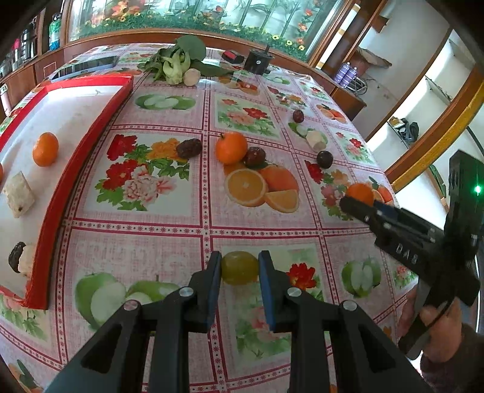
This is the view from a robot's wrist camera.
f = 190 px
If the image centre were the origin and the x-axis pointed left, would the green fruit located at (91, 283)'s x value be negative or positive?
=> positive
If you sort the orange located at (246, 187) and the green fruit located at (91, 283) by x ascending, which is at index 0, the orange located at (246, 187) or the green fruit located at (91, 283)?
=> the green fruit
